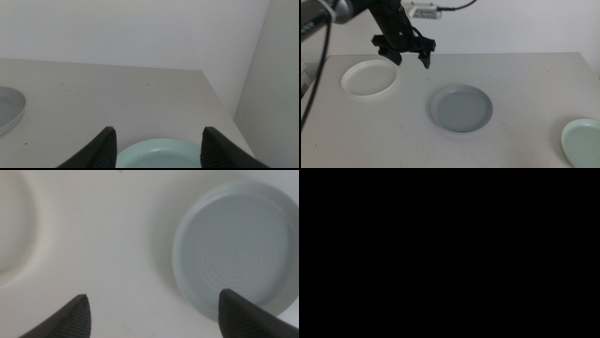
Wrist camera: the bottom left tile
[INFO] the white bowl seen at column 14, row 230 fingertip range (centimetres): 24
